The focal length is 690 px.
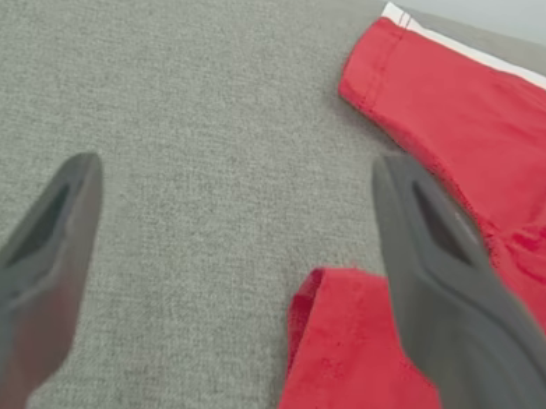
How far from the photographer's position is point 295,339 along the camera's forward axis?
0.691ft

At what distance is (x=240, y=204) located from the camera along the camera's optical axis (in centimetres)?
24.0

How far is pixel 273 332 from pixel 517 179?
14.6 cm

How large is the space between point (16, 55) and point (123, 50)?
4.4cm

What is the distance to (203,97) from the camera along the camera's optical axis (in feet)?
0.892

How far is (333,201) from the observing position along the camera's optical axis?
25.8cm

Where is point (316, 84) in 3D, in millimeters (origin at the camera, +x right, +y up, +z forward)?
(19, 55, 307)

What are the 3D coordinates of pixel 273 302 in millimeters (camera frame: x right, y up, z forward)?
(-1, -30, 220)

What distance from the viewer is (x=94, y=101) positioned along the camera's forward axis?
0.249 m

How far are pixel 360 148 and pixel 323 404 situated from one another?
0.388ft

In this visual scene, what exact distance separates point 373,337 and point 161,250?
7.0cm

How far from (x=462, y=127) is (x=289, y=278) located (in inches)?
5.37

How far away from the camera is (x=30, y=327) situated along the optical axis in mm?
77

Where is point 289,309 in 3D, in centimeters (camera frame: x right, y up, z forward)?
(0.5, -3.2, 21.7)

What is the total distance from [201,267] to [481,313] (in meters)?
0.148

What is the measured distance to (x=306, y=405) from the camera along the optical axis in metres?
0.197

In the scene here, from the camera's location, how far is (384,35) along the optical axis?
1.187 feet

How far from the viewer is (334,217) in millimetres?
254
